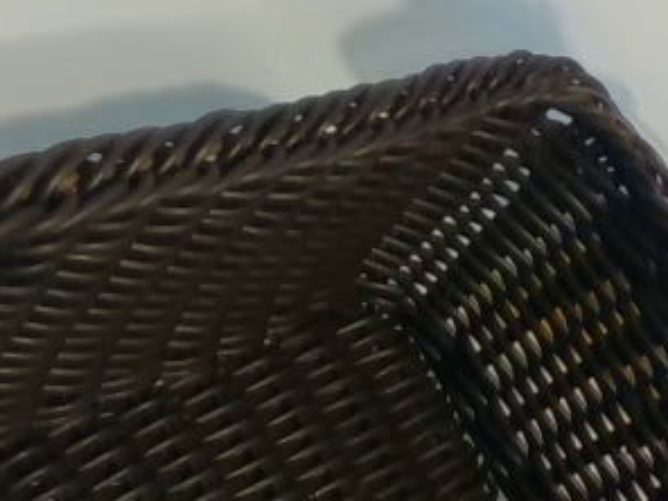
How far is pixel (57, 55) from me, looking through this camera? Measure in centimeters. 30.6 cm.
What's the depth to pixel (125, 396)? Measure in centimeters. 25.8 cm.
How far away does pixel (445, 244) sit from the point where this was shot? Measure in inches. 11.5 in.
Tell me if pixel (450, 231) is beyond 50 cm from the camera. No.
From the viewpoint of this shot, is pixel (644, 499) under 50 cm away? Yes.
